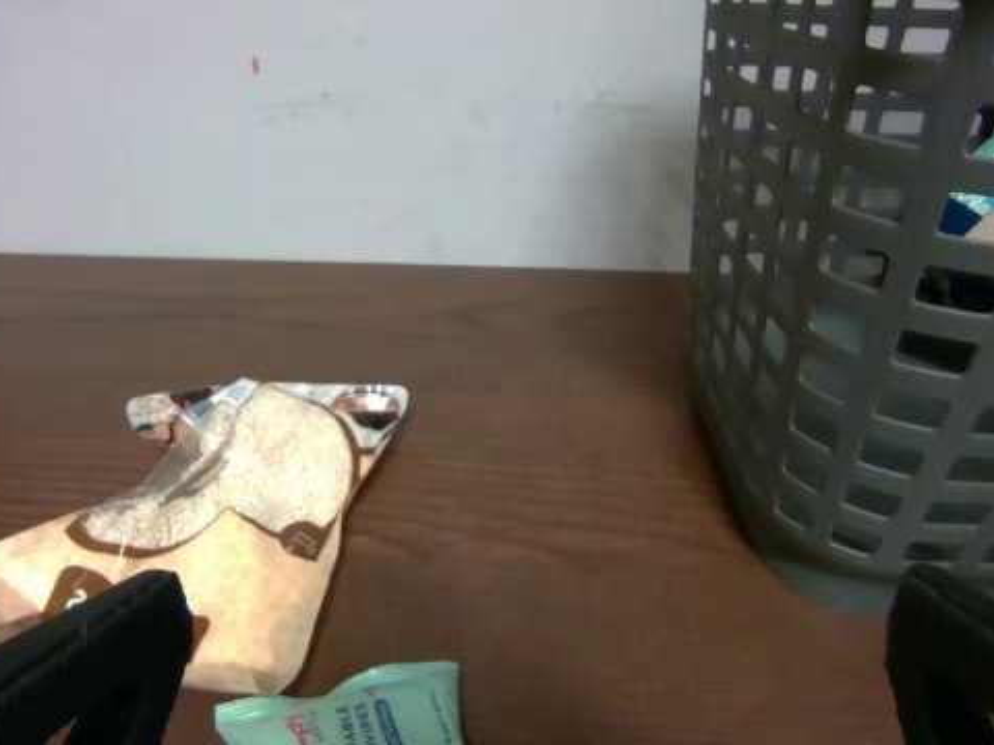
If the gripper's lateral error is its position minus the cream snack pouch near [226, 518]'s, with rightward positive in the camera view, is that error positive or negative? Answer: Positive.
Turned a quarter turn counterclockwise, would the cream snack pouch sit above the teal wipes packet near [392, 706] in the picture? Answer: No.
